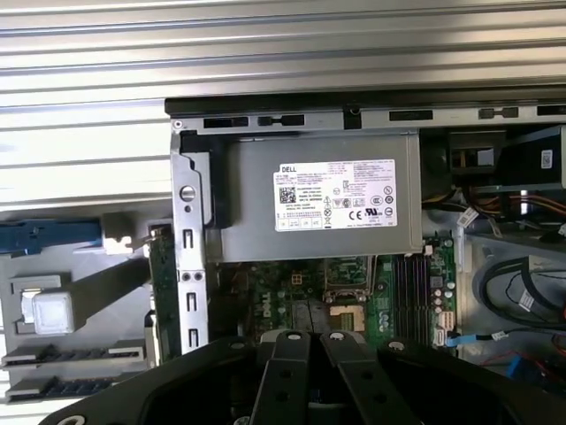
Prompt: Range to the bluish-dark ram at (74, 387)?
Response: 37.0cm

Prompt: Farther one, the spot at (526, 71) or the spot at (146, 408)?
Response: the spot at (526, 71)

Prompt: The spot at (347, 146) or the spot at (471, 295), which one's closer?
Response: the spot at (347, 146)

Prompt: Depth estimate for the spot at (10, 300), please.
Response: 36.8cm

